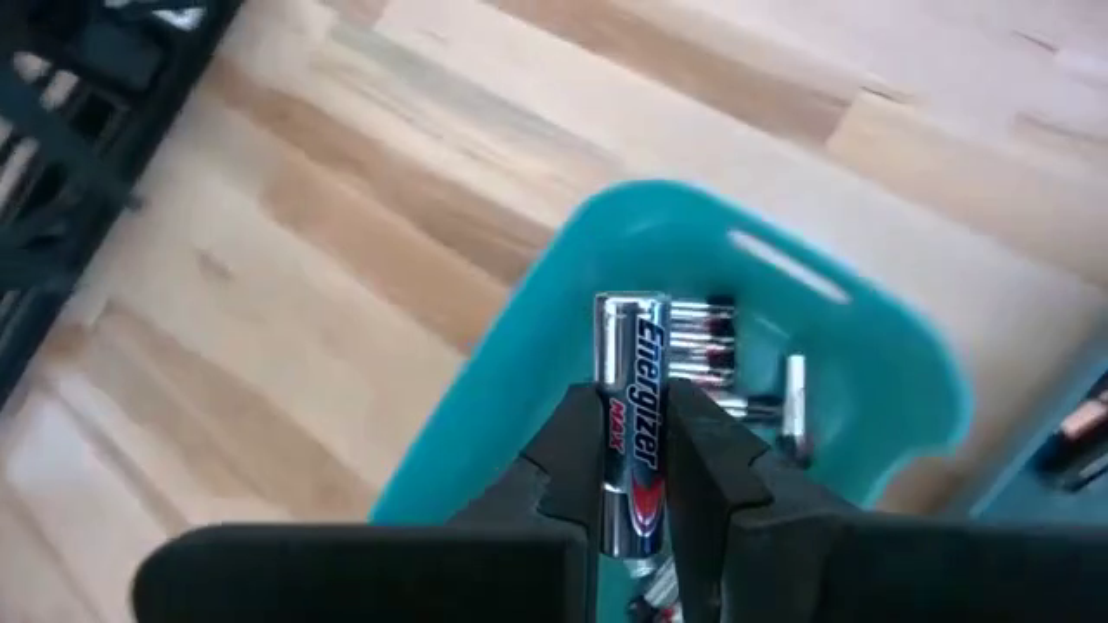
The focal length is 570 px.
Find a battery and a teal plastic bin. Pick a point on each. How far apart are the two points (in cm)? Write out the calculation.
Battery: pixel (632, 312), depth ≈ 10.4 cm
Teal plastic bin: pixel (655, 236), depth ≈ 23.8 cm
Difference across the image ≈ 4.3 cm
Depth difference = 23.8 − 10.4 = 13.4 cm
Distance = √(difference across the image² + depth difference²) = √(4.3² + 13.4²) = 14.1 cm
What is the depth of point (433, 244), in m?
0.319
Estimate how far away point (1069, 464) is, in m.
0.217
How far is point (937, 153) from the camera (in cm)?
25.2
